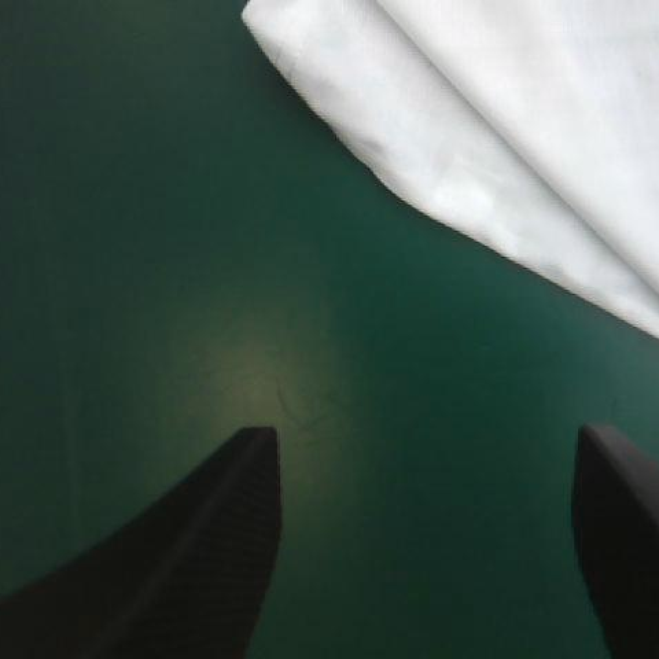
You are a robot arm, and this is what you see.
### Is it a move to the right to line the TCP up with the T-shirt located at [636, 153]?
Yep

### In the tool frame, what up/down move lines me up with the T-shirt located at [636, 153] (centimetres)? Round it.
You'd move 4 centimetres up.

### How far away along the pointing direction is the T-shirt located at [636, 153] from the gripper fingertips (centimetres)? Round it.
The T-shirt located at [636, 153]: 13 centimetres.

